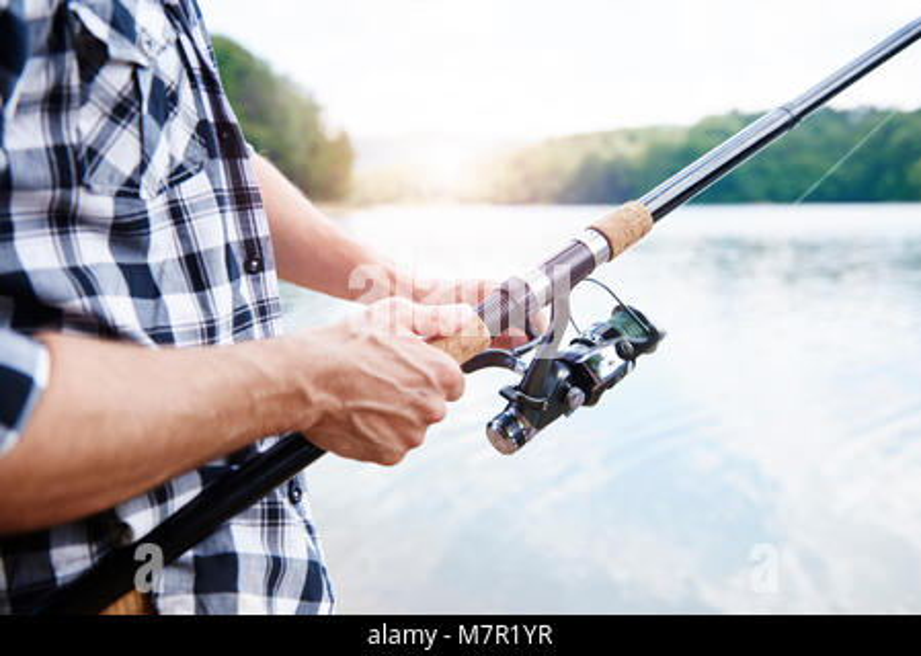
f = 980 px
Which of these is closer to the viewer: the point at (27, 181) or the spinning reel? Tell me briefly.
The point at (27, 181) is nearer.
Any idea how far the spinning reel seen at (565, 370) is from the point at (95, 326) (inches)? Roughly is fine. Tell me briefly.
~12 inches
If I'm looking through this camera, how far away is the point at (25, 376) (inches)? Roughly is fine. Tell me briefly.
It's about 17 inches away.
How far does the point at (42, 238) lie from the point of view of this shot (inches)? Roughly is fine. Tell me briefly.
I'd say 18 inches.
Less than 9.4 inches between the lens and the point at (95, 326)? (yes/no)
No.
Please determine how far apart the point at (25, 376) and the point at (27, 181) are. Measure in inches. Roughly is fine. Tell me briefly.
Straight line: 4 inches.
